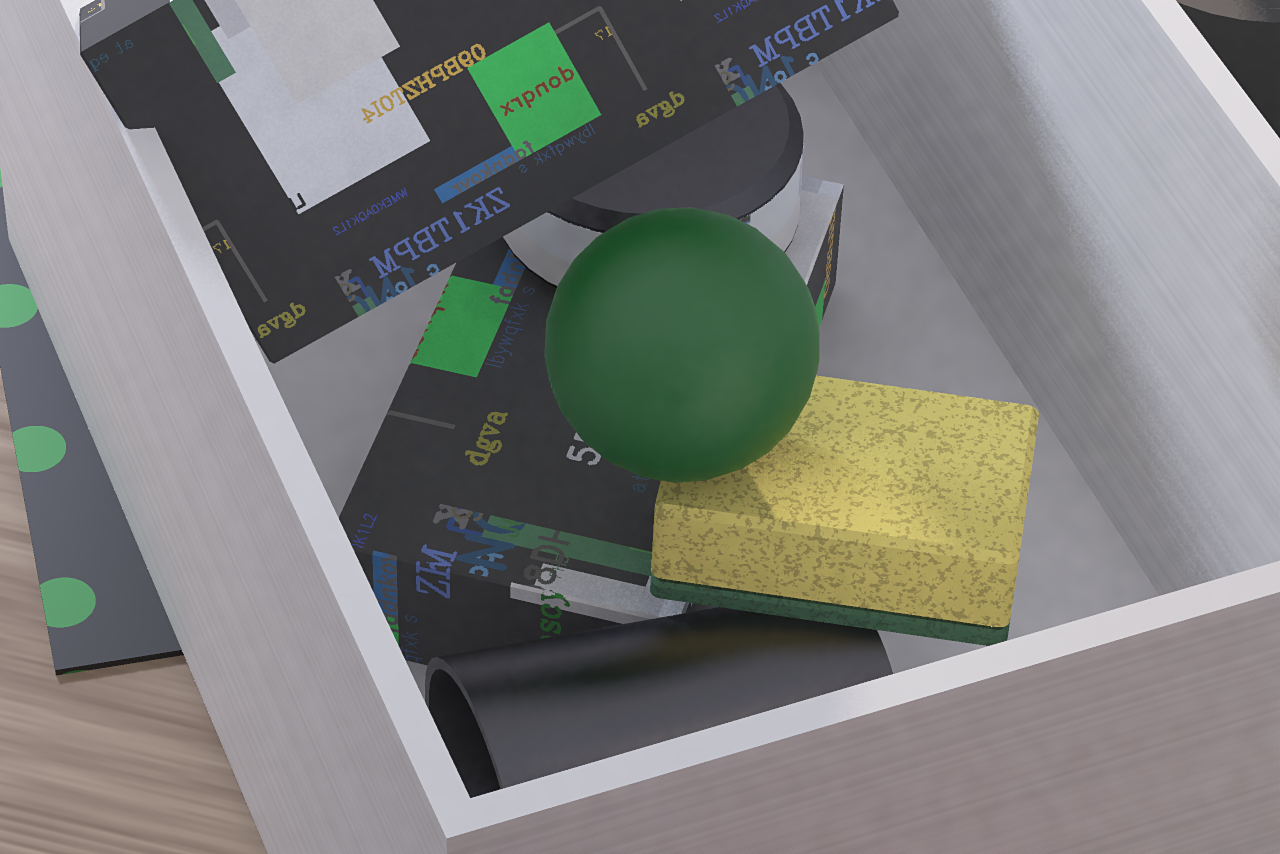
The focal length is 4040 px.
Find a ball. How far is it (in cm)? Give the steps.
Location: (682, 344)
Endpoints: (545, 345), (818, 345)
Apparent span = 818 - 545 = 273 px
Real span ≈ 6.5 cm
Distance = focal length · real span / apparent span = 4040 · 6.5 / 273 = 96.2 cm
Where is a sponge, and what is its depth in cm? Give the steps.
Location: (863, 517)
Endpoints: (696, 481), (1022, 527)
Apparent span = √((1022 - 696)² + (527 - 481)²) = 329 px
Real span ≈ 8.1 cm
Distance = focal length · real span / apparent span = 4040 · 8.1 / 329 = 99.5 cm
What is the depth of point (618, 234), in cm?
96.7
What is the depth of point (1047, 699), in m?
0.866
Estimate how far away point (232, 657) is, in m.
1.003
